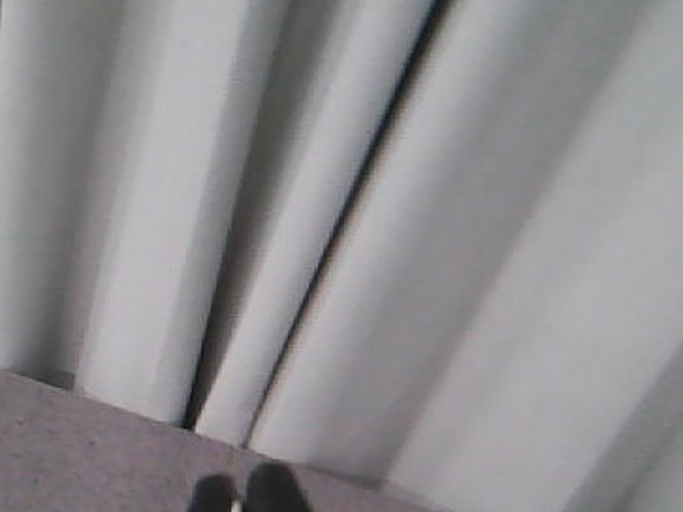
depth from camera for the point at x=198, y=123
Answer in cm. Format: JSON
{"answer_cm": 57.6}
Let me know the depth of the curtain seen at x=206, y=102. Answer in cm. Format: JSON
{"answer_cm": 56.9}
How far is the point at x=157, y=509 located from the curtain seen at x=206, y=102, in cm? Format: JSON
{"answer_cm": 28.3}
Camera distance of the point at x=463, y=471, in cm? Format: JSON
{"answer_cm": 73.2}
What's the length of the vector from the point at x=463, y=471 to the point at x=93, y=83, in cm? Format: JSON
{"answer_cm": 40.3}
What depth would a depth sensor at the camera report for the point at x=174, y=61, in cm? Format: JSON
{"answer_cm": 57.4}
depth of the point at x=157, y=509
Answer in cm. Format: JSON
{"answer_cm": 63.4}
